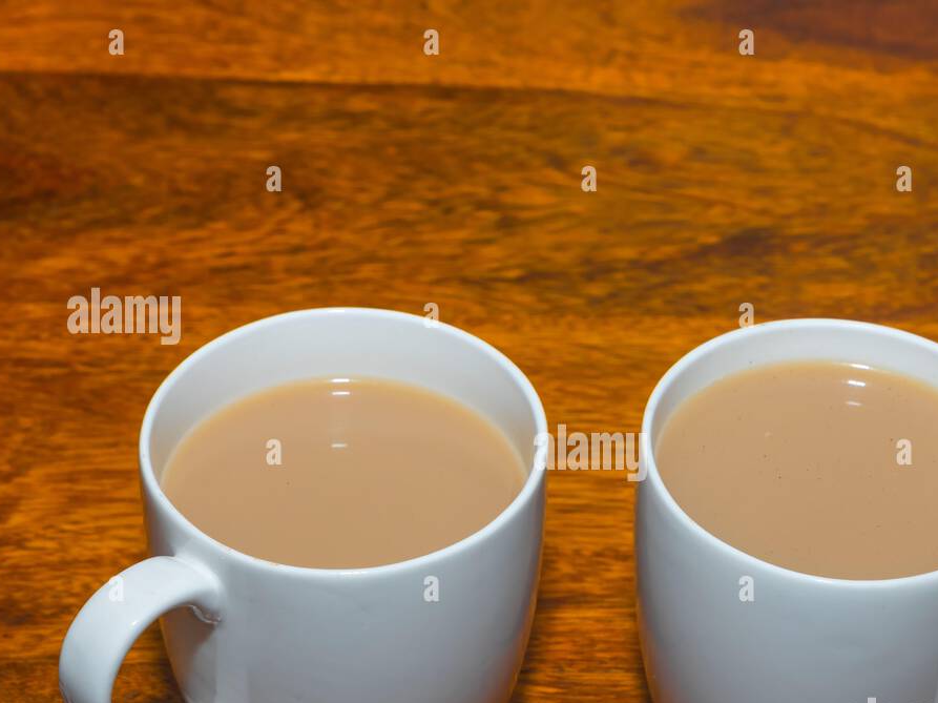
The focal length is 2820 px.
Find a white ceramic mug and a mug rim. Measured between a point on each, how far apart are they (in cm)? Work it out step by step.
White ceramic mug: at (321, 627), depth: about 60.0 cm
Mug rim: at (345, 572), depth: about 59.2 cm
Offset across the image: about 1.3 cm
Depth offset = 60.0 - 59.2 = 0.8 cm
Distance = sqrt(offset across the image^2 + depth offset^2) = sqrt(1.3^2 + 0.8^2) = 1.5 cm
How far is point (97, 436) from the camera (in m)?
0.743
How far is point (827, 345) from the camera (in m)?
0.674
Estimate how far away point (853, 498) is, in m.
0.638
